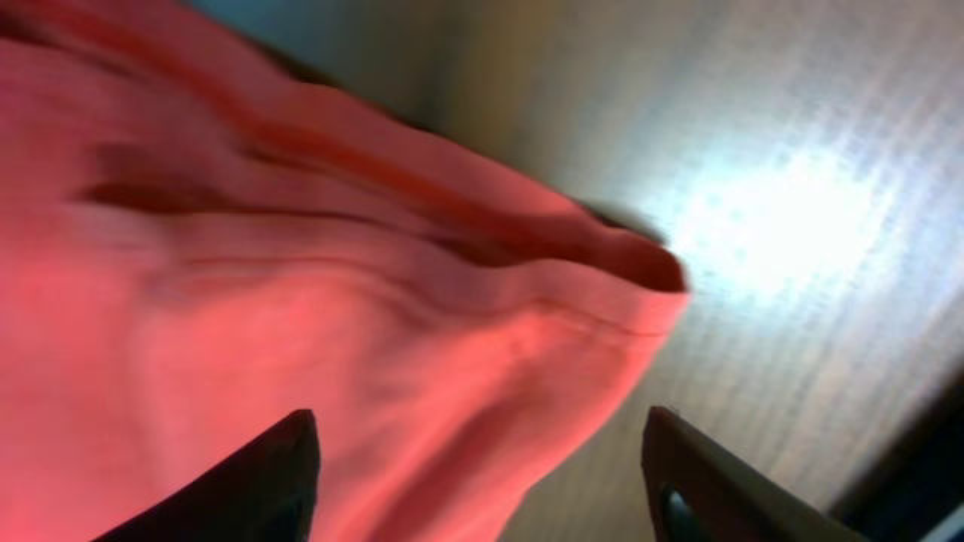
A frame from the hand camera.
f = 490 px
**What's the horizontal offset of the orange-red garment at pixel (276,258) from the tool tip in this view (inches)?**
left by 2.2

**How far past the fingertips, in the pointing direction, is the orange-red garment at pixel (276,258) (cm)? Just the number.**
5.2

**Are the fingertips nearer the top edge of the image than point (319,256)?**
no

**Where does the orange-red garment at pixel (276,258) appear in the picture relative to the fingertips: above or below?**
above

